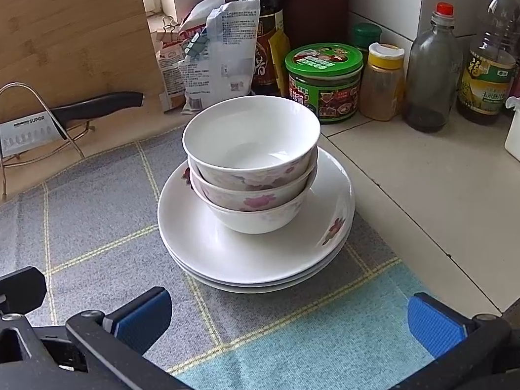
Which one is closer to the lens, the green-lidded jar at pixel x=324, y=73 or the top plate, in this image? top plate
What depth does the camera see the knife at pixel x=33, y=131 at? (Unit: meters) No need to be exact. 0.39
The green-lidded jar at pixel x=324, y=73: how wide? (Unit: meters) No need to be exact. 0.09
